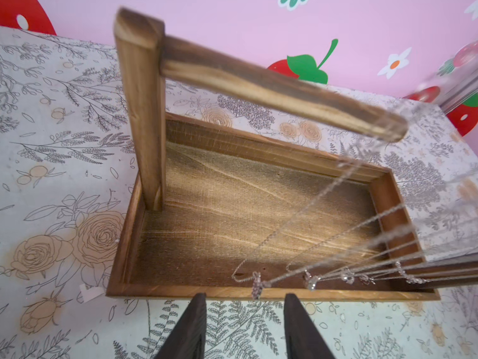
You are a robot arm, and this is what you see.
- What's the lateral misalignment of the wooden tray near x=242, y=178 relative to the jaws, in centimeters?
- Left 0.9 cm
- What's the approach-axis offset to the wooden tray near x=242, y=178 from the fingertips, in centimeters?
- 14.9 cm
